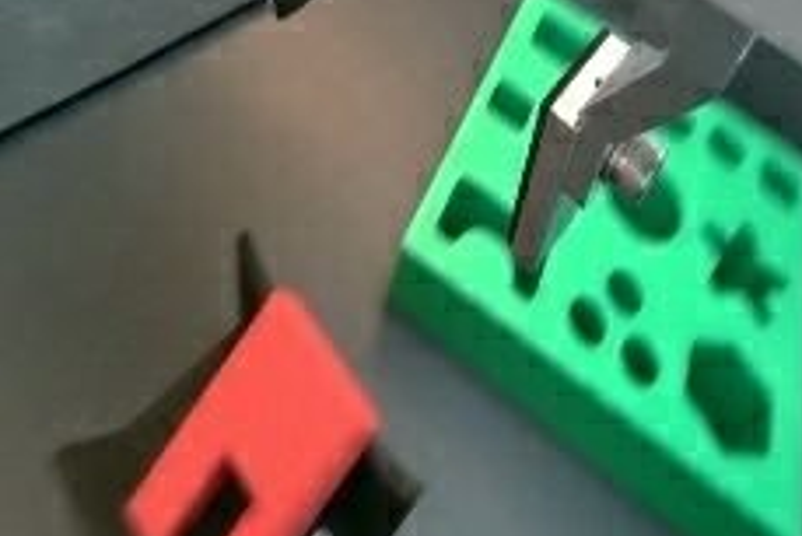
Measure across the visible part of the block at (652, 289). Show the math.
Real size ≈ 24.4 cm
Endpoints: (558, 431), (760, 128)
Apparent size = √((760 - 558)² + (431 - 128)²) = 364 px
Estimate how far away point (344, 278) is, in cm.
34.3
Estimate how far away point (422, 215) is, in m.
0.313
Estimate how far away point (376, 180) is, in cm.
38.2
